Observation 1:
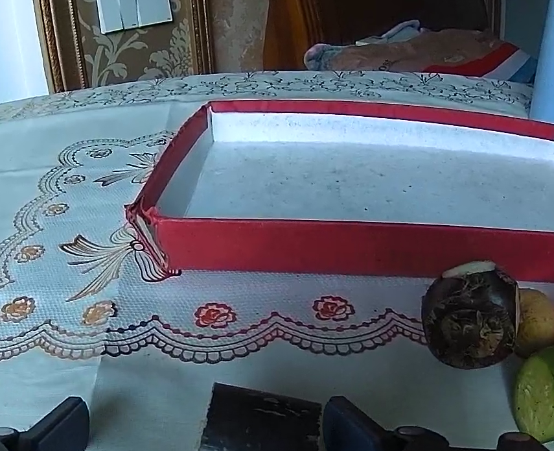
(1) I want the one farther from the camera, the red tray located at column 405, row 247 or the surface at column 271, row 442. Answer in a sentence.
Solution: Between the red tray located at column 405, row 247 and the surface at column 271, row 442, the greater distance from the camera belongs to the red tray located at column 405, row 247.
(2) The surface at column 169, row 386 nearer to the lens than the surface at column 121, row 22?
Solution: Yes
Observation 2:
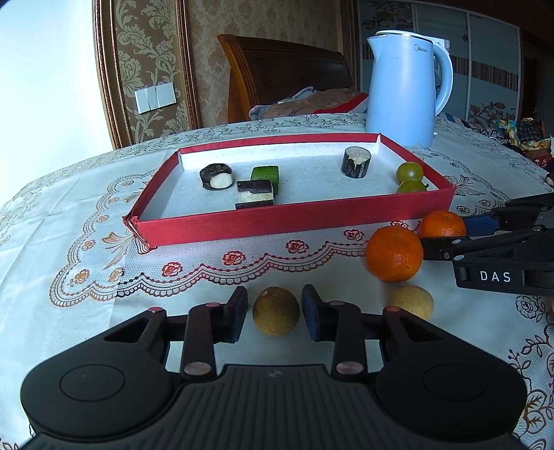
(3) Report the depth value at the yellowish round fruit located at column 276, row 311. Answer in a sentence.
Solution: The z-distance from the camera to the yellowish round fruit located at column 276, row 311 is 13.7 centimeters.
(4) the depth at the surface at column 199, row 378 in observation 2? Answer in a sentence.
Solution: The surface at column 199, row 378 in observation 2 has a depth from the camera of 5.7 centimeters.
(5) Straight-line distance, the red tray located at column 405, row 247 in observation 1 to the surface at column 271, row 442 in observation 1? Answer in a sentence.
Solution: The distance separating the red tray located at column 405, row 247 in observation 1 and the surface at column 271, row 442 in observation 1 is roughly 12.9 centimeters.
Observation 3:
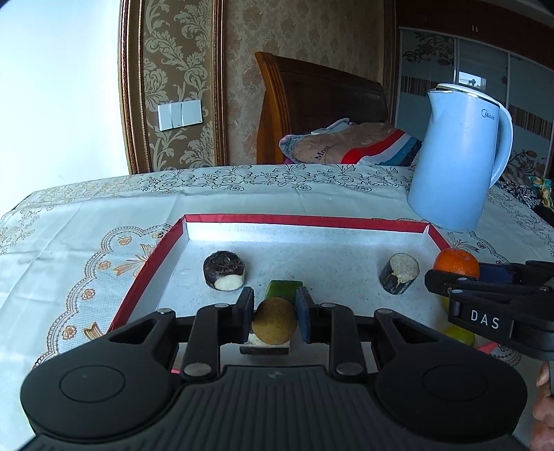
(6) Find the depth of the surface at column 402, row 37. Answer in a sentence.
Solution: The surface at column 402, row 37 lies at roughly 251.5 centimeters from the camera.
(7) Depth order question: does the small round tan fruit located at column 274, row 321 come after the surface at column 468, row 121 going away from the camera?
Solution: No
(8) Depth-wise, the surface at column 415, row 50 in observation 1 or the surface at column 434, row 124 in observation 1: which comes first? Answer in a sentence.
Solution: Between the surface at column 415, row 50 in observation 1 and the surface at column 434, row 124 in observation 1, the one more in the foreground is the surface at column 434, row 124 in observation 1.
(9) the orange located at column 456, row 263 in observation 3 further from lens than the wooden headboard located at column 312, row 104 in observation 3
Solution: No
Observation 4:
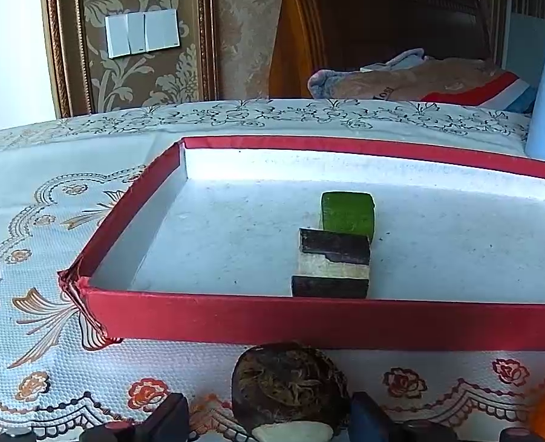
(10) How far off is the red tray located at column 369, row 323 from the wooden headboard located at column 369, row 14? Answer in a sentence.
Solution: The distance separating the wooden headboard located at column 369, row 14 and the red tray located at column 369, row 323 is roughly 146.5 centimeters.
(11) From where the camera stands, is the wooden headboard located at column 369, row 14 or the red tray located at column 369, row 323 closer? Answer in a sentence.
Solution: Of the wooden headboard located at column 369, row 14 and the red tray located at column 369, row 323, the camera is closer to the red tray.
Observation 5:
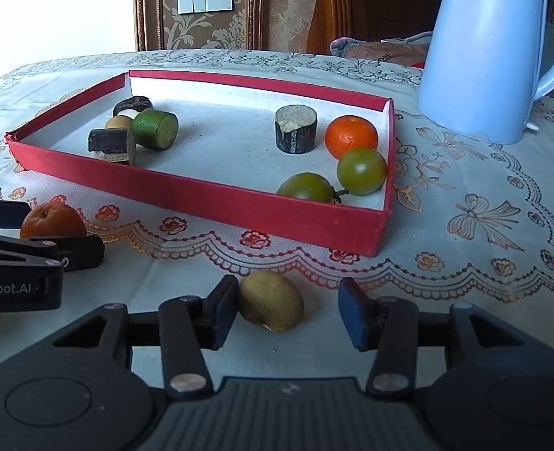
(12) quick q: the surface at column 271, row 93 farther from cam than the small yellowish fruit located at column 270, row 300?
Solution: Yes
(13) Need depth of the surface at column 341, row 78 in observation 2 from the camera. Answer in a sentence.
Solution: The scene depth at the surface at column 341, row 78 in observation 2 is 218.5 centimeters.
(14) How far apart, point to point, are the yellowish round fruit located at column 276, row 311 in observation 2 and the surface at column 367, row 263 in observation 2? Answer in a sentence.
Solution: As the crow flies, the yellowish round fruit located at column 276, row 311 in observation 2 to the surface at column 367, row 263 in observation 2 is 8.1 centimeters.
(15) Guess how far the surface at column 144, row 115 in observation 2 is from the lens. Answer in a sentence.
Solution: From the lens, the surface at column 144, row 115 in observation 2 is about 80.9 centimeters away.
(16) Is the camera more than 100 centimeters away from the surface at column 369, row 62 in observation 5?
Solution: No
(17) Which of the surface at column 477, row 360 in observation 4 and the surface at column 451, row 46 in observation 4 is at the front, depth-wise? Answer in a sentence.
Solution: Out of the surface at column 477, row 360 in observation 4 and the surface at column 451, row 46 in observation 4, closest to the camera is the surface at column 477, row 360 in observation 4.
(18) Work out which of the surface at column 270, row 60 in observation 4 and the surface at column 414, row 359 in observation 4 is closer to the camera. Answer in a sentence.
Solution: Of the two, the surface at column 270, row 60 in observation 4 and the surface at column 414, row 359 in observation 4, the one nearest the camera is the surface at column 414, row 359 in observation 4.
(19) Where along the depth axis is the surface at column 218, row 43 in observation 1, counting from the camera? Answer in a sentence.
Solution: The camera sees the surface at column 218, row 43 in observation 1 at a depth of 118.5 centimeters.
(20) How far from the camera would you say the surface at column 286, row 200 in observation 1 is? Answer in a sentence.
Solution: The surface at column 286, row 200 in observation 1 lies at roughly 30.8 centimeters from the camera.
